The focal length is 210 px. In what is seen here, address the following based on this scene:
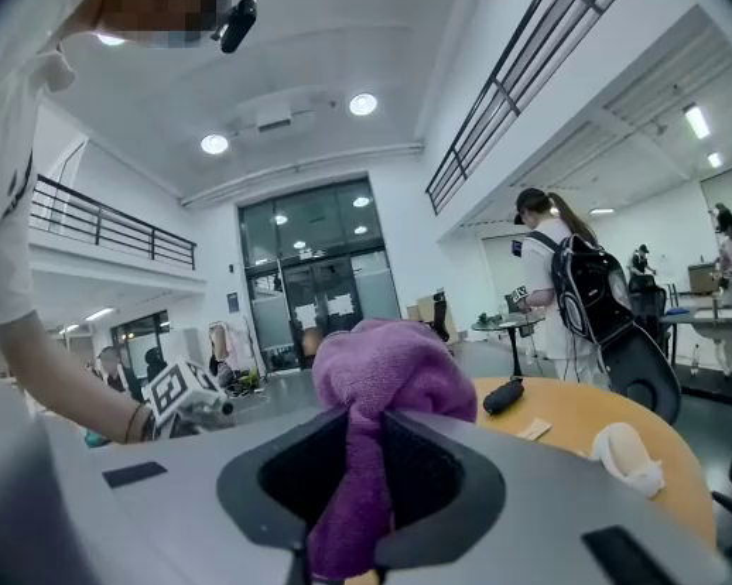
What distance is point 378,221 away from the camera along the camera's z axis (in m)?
4.943

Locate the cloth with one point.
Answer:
(385, 404)

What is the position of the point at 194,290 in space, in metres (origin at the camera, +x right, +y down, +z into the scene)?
(-3.909, -0.082, 4.110)

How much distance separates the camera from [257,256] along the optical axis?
15.795 ft

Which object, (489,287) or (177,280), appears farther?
(489,287)

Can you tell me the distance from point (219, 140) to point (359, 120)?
112.06 inches

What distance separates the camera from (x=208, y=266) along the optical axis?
4473 mm

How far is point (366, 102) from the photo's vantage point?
3235 mm

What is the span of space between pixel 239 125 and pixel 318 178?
2068 millimetres

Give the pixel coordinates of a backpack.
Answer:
(563, 277)

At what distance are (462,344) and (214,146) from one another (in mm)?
6542

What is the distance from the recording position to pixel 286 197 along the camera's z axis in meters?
4.959

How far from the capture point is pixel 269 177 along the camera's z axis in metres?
4.498

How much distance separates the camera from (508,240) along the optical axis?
4.762 meters

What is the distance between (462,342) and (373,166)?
463.7cm

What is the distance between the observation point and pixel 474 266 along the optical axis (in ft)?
15.332

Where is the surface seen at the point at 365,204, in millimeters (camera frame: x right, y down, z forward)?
(-21, -2153, 4998)
